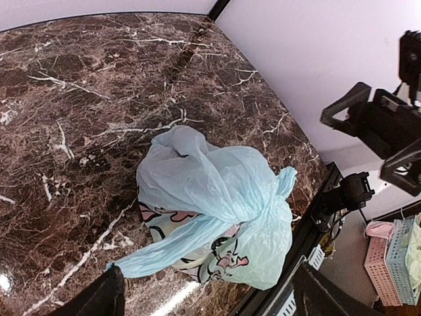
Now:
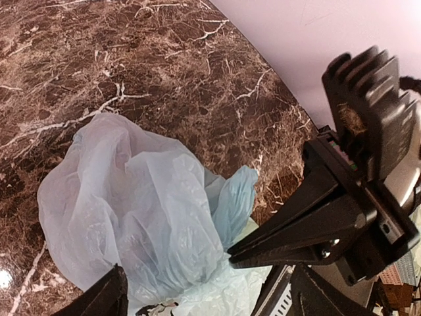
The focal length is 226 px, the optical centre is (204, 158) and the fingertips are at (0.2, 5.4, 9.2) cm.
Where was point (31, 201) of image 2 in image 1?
[115, 179]
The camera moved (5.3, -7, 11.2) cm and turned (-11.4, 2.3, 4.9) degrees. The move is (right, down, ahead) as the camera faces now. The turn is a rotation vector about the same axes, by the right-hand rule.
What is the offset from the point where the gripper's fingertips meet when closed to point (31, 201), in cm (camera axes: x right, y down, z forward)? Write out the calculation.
Match in image 1: (115, 179)
Lens distortion: too large to triangulate
Depth ≈ 20.4 cm
Right of the camera ≈ -20.0 cm
Down from the camera ≈ 4.9 cm
Offset = (right, down, depth) - fingertips = (-20.0, 4.9, 20.4) - (0.2, 5.4, 9.2) = (-20.2, -0.5, 11.2) cm
Between the fingers? no
